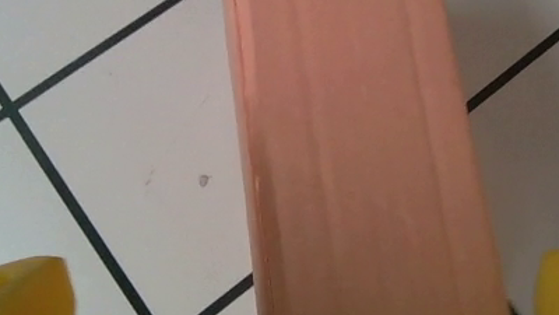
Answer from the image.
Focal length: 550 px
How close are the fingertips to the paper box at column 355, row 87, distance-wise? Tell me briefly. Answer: 1.4 inches, roughly.
